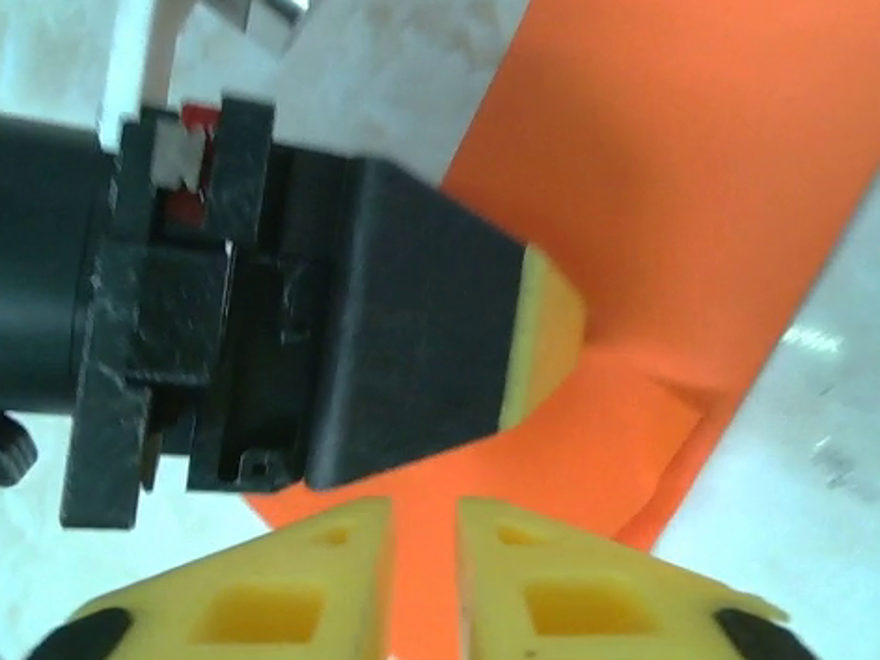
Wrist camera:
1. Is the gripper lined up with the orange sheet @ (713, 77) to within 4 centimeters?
no
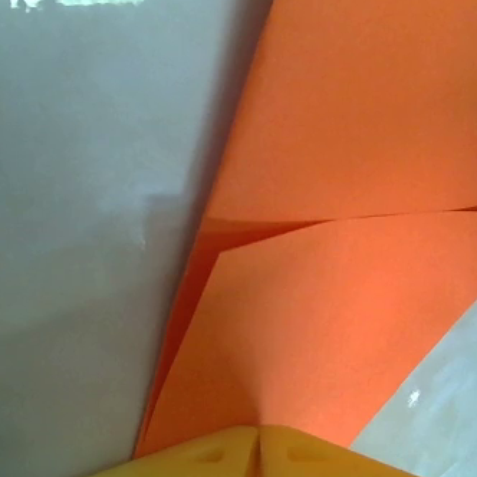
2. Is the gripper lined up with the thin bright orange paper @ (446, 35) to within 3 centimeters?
no
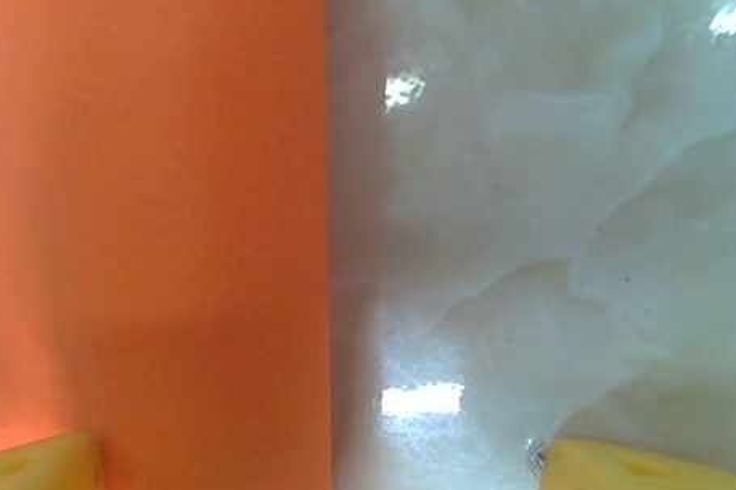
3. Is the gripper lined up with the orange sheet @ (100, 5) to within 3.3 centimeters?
no
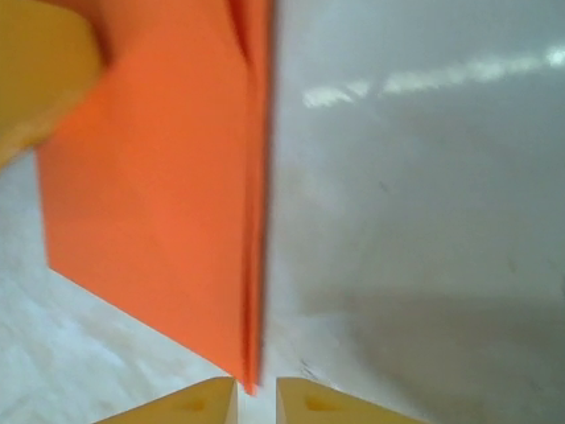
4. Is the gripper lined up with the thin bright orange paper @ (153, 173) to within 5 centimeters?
yes
